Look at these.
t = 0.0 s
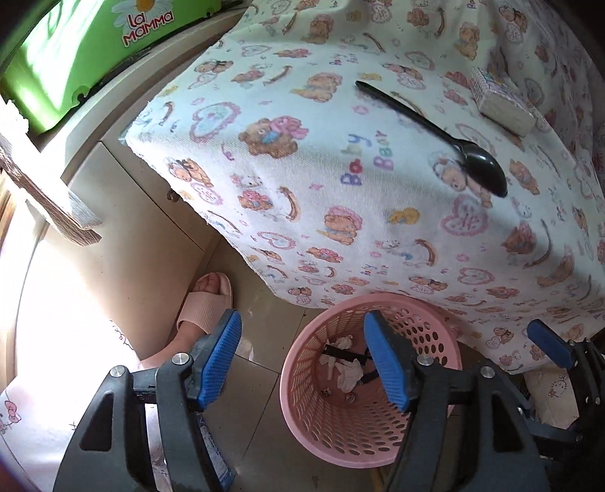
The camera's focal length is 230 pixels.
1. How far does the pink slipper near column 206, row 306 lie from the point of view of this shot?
42.4 centimetres
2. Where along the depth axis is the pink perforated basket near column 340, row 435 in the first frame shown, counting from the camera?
27.0 centimetres
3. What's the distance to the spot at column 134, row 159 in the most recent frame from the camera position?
22.2 centimetres
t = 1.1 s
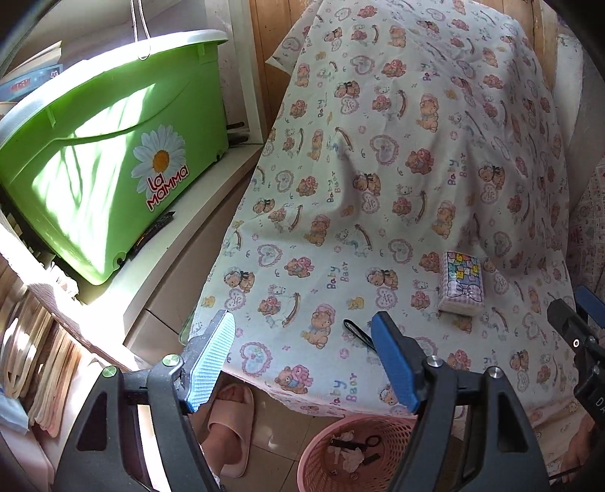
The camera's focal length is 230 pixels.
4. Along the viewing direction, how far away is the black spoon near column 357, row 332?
21.4 centimetres
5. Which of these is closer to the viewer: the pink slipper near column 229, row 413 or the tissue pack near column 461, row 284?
The tissue pack
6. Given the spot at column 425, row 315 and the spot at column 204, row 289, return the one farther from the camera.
The spot at column 204, row 289
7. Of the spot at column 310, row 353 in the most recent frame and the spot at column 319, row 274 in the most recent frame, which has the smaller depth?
The spot at column 310, row 353 in the most recent frame
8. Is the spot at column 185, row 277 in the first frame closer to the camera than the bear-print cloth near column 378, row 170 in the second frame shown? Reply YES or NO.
NO
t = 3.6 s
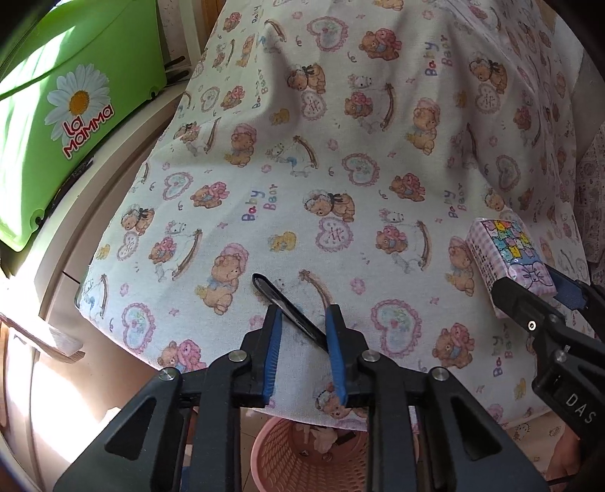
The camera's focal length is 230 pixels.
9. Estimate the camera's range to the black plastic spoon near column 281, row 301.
13.1 centimetres
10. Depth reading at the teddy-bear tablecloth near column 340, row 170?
18.9 centimetres
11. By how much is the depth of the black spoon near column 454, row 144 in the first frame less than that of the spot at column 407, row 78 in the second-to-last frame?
10.0 centimetres
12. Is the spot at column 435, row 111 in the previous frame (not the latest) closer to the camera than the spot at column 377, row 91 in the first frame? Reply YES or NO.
NO
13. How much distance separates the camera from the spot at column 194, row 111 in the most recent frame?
22.1 centimetres
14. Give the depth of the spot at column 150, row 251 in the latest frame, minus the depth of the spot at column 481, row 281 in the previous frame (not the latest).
-5.2 centimetres
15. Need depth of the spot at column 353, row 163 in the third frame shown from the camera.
19.1 centimetres
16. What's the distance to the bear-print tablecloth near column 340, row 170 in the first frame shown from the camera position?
10.0 centimetres
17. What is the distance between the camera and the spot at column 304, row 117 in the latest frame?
18.4 centimetres
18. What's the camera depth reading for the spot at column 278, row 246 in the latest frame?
15.3 centimetres
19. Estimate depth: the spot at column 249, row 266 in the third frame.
14.6 centimetres
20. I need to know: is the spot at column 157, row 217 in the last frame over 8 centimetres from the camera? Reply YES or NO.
YES
